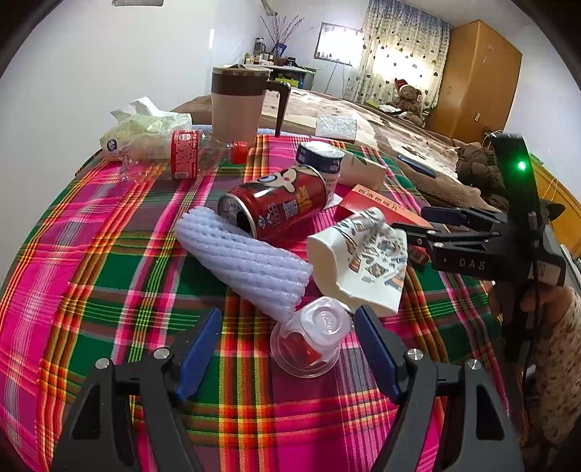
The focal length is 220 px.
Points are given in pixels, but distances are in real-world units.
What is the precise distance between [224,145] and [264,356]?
22.1cm

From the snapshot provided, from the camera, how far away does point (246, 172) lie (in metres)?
0.264

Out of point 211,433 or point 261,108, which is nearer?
point 211,433

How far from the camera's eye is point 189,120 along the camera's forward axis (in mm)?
284

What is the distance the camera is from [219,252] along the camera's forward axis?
132 mm

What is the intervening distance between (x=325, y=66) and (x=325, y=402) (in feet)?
9.232

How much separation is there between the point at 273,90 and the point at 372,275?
0.280 metres

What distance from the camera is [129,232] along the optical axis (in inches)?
6.56

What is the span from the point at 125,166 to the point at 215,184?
0.377 feet

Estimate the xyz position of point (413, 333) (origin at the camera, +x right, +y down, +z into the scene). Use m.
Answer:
(0.097, 0.063, 0.144)

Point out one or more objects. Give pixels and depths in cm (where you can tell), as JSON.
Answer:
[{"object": "plaid table", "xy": [109, 291], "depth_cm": 12.6}, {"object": "red can", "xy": [280, 205], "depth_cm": 15.6}, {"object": "clear plastic cup", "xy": [312, 336]}, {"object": "brown-lidded mug", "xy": [236, 105], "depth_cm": 25.5}, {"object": "plastic bottle", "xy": [178, 156], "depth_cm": 20.0}, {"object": "crumpled printed paper cup", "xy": [363, 261], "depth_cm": 16.5}]

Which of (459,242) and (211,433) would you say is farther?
(459,242)

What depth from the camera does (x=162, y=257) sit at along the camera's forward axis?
6.19 inches

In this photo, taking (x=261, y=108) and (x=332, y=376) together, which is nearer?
(x=332, y=376)

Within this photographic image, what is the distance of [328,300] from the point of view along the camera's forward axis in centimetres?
10.8

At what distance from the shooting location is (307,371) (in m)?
0.115

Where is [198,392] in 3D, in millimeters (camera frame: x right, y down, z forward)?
(-49, 78, 99)

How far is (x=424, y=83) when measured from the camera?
156.9cm
